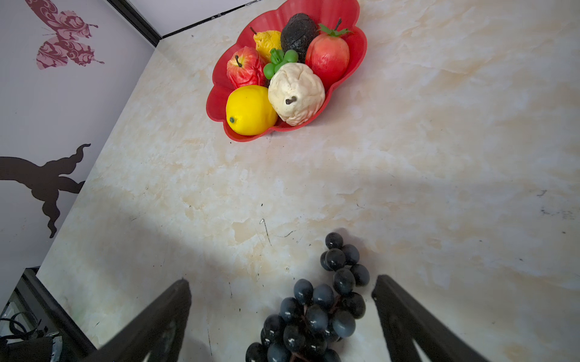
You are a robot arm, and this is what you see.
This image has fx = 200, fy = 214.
Cropping in from just one edge, from which edge, top or bottom, would the avocado survive longer than the lemon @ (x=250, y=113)?

bottom

Scanning the photo from top to bottom, which of the lemon or the avocado would you reach first?

the avocado

